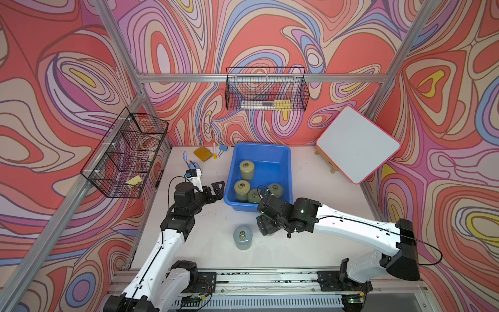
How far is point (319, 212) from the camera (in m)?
0.49
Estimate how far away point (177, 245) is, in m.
0.53
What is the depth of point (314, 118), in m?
1.12
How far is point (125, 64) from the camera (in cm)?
83.7
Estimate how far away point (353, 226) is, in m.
0.45
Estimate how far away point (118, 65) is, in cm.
80.3
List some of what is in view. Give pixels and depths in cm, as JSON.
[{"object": "blue binder clip", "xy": [222, 148], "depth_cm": 120.9}, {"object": "clear tube in basket", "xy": [258, 105], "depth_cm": 83.6}, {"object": "white board pink frame", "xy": [358, 150], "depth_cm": 97.8}, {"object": "yellow sponge in basket", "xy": [137, 179], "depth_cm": 72.7}, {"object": "yellow square pad", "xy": [203, 153], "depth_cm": 118.0}, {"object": "wooden easel stand", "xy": [319, 150], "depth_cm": 113.2}]
